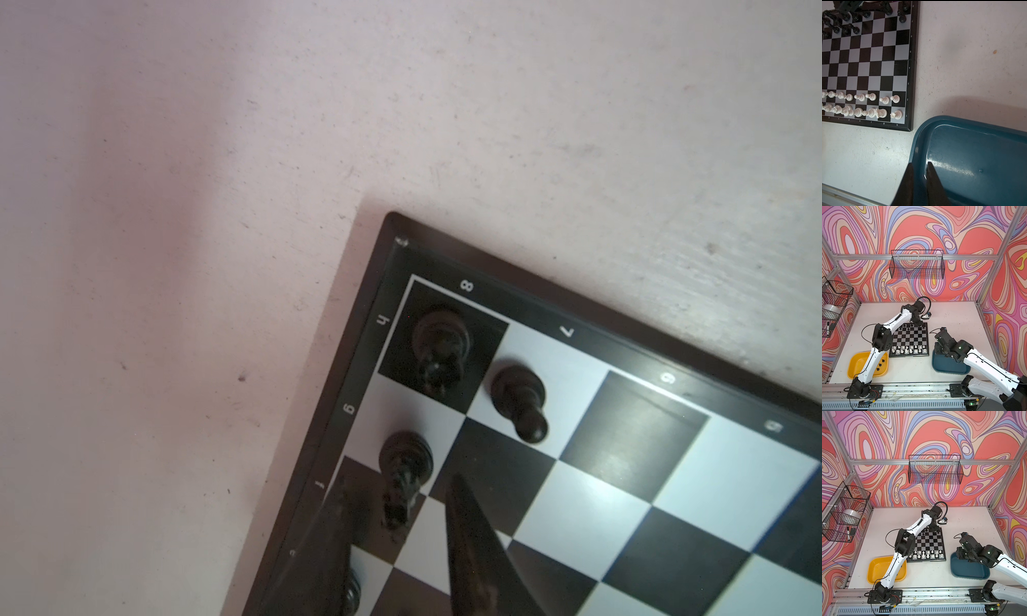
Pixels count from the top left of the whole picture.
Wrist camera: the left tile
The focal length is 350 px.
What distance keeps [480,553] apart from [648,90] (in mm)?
124

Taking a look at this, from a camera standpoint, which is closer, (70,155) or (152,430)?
(70,155)

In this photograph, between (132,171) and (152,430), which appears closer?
(132,171)

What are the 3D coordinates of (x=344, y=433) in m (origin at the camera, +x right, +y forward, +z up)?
(-0.023, 0.119, -0.041)

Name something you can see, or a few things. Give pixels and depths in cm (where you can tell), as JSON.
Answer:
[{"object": "black knight", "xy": [403, 463], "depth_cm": 10.2}, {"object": "black rook", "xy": [442, 342]}, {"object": "pawn", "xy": [519, 397], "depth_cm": 9.8}]

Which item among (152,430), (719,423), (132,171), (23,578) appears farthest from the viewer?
(23,578)

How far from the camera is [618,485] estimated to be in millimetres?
113

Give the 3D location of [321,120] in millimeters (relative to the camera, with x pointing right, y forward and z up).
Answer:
(-31, 115, 60)

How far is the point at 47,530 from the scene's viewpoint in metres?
0.170

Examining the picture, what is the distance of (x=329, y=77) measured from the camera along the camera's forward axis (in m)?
0.112

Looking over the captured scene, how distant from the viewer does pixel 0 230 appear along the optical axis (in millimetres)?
137

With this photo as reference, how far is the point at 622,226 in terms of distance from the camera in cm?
11.2

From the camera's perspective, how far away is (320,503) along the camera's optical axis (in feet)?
0.414

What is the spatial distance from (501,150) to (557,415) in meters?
0.080

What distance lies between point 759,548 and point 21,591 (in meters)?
0.337

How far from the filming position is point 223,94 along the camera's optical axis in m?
0.117

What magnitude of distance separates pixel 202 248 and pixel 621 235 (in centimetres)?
14.9

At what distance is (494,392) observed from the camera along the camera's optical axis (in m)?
0.107
